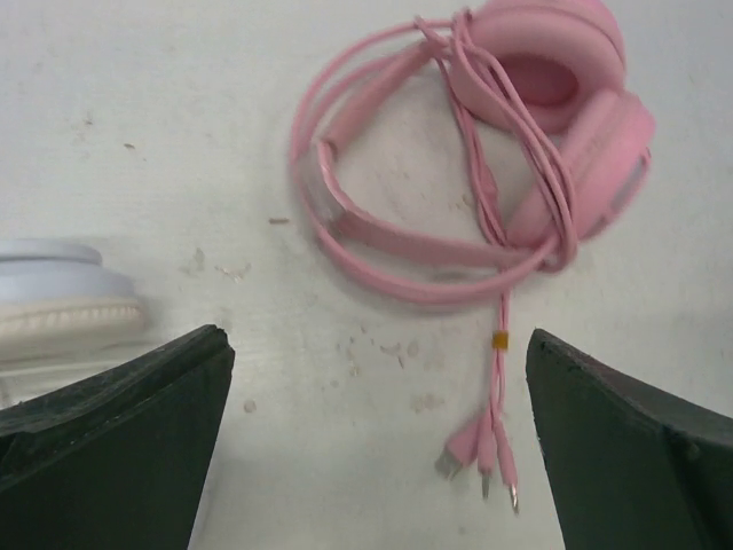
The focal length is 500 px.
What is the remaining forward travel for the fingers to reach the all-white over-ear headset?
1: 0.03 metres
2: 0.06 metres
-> 1
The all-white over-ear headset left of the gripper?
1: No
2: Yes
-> 2
